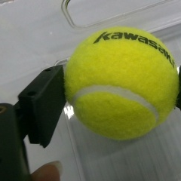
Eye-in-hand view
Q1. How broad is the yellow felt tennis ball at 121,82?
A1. Somewhere near 0.07 m.

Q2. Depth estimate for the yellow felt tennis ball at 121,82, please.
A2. The camera is 0.08 m from the yellow felt tennis ball at 121,82.

